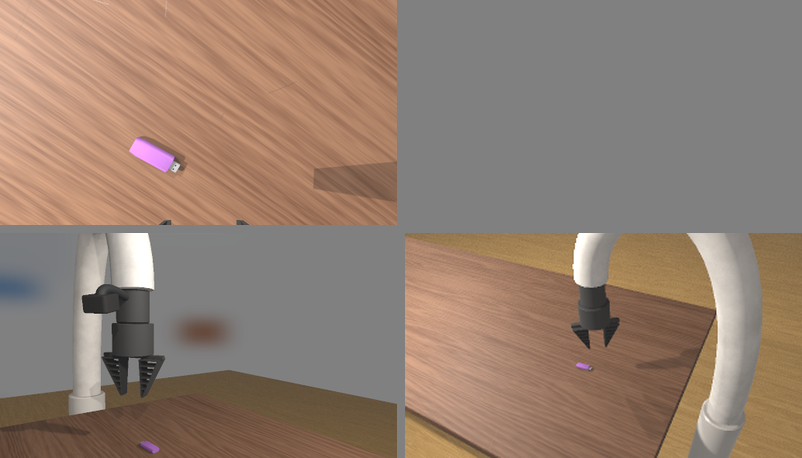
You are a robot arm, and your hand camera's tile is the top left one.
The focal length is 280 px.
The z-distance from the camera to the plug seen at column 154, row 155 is 221mm.
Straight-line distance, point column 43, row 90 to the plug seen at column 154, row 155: 101mm.
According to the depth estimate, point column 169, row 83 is 218mm from the camera.
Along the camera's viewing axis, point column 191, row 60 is 215mm out.
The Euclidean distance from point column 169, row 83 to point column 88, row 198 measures 120mm.
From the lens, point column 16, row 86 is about 217mm away.
